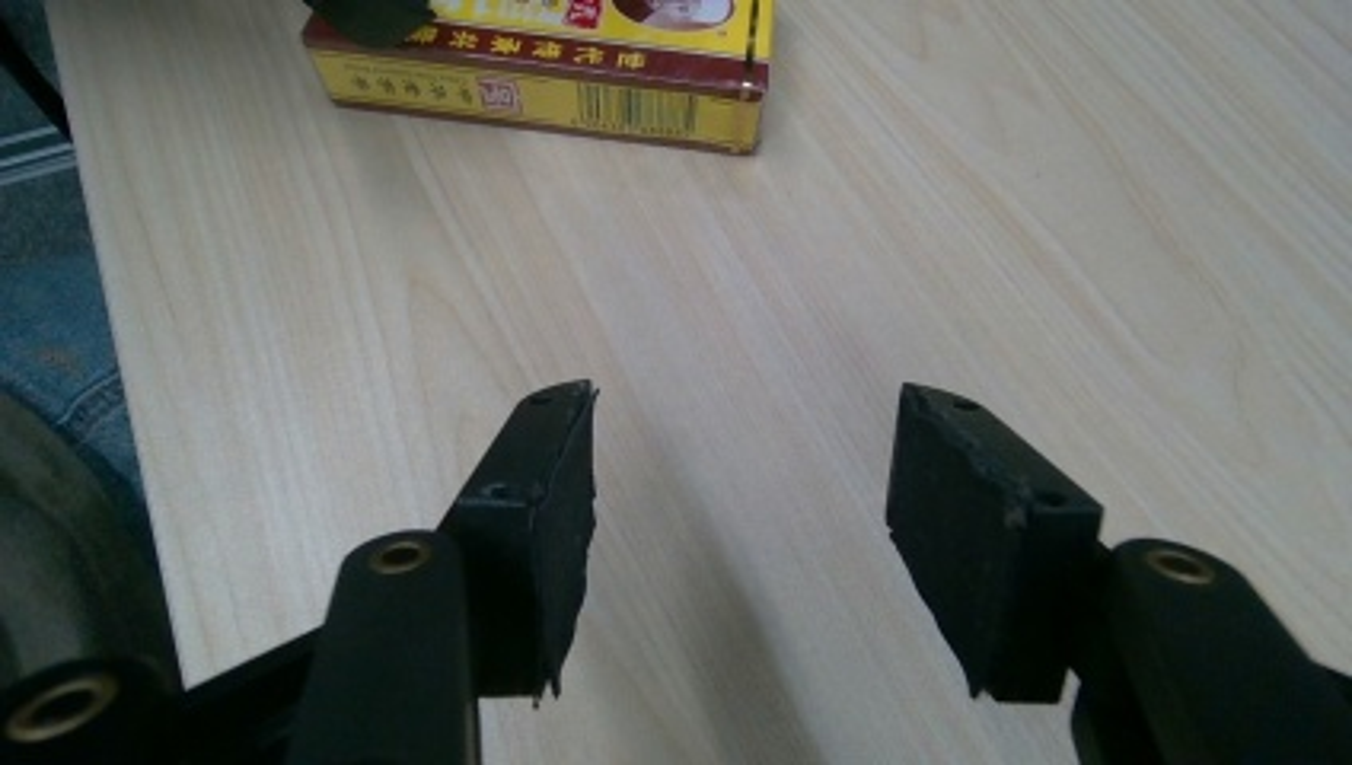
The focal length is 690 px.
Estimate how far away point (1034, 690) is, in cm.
7.5
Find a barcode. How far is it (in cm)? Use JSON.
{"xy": [636, 109], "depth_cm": 18.4}
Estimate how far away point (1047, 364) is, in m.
0.171
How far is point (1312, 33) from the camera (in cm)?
22.2
